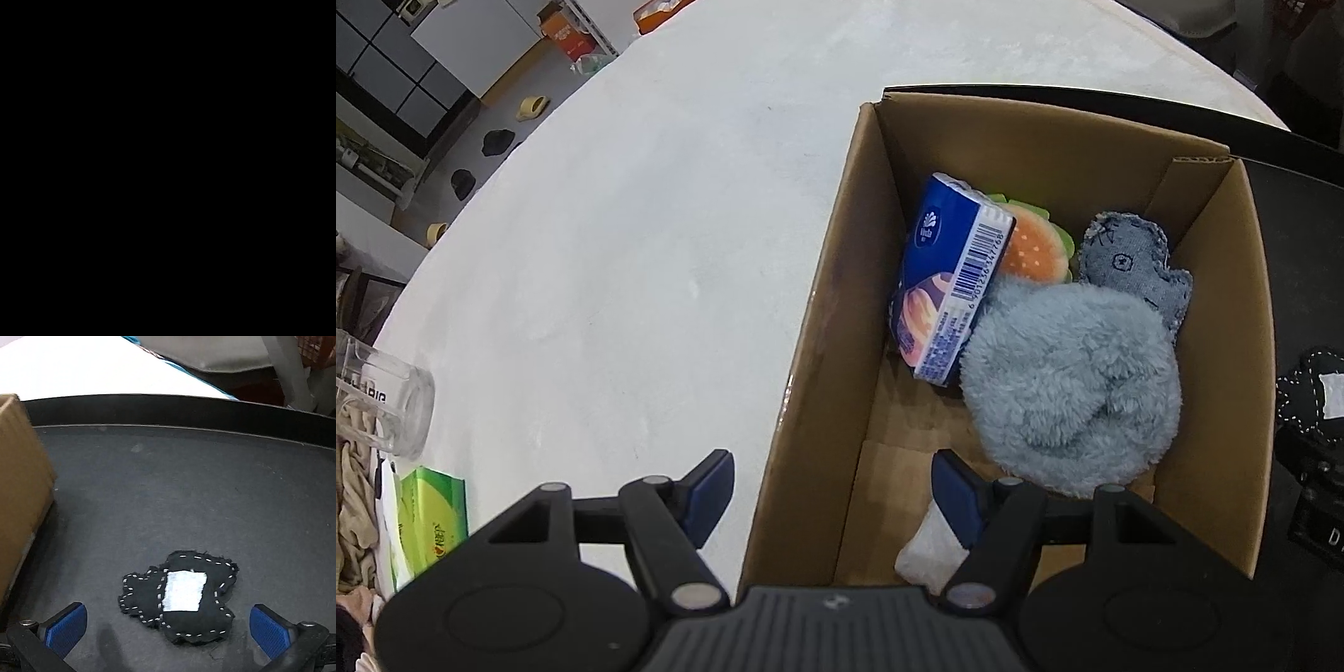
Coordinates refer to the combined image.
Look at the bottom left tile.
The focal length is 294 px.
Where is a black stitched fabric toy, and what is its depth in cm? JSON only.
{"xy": [179, 598], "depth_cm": 14.8}
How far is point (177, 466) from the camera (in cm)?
21.7
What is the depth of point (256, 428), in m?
0.226
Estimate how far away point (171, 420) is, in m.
0.237
